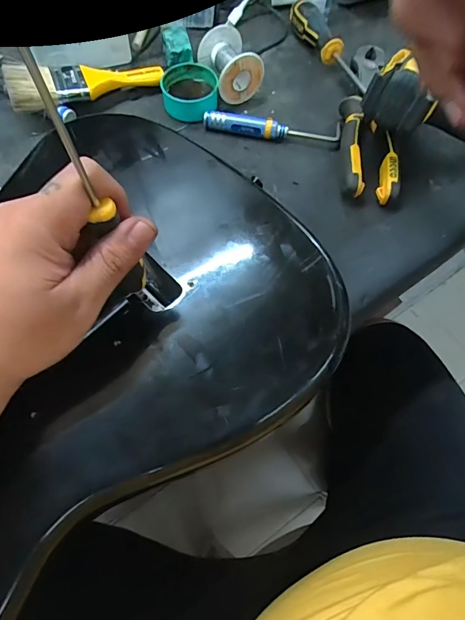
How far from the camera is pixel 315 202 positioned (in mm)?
393

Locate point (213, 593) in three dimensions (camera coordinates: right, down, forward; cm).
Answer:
(-2.3, 34.2, 47.5)

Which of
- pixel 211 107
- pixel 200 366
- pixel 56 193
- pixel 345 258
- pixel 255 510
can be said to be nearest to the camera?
pixel 56 193

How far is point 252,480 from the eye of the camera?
0.975 metres

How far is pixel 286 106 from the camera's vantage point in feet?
1.479

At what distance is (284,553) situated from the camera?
49.3cm

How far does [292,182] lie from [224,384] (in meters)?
0.243

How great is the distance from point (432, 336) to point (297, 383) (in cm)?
108.7

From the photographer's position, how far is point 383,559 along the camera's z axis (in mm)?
330

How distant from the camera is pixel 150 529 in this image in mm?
888

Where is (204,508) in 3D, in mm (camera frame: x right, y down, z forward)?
(-67, 473, 941)

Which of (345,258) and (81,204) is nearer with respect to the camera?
(81,204)

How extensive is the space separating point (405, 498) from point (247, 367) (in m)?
0.360

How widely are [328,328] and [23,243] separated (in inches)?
7.41

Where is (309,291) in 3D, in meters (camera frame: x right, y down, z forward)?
(0.055, -0.013, 0.281)

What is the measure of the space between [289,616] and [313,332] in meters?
0.237

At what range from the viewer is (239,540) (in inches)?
35.99

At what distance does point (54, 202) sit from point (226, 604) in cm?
49.5

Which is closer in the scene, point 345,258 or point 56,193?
point 56,193

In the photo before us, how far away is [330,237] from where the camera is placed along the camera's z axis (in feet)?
1.237

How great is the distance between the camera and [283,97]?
45.7 centimetres

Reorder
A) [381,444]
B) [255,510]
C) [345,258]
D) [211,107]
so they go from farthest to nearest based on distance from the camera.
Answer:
[255,510] → [381,444] → [211,107] → [345,258]

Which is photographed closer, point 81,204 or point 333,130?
point 81,204
